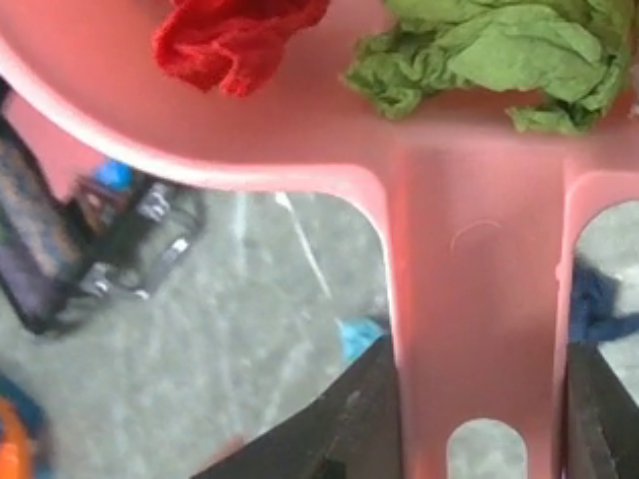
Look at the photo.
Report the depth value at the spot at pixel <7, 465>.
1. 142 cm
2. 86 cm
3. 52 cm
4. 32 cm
2. 86 cm
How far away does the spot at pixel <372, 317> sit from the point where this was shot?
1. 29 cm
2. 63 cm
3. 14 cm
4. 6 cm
2. 63 cm
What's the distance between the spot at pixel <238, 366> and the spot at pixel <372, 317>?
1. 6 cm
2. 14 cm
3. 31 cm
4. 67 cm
2. 14 cm
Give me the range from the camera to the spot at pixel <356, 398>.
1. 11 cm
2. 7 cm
1. 11 cm
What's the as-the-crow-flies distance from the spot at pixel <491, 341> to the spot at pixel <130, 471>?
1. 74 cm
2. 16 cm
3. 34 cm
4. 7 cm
1. 74 cm
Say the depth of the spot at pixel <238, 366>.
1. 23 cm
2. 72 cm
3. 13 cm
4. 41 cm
2. 72 cm
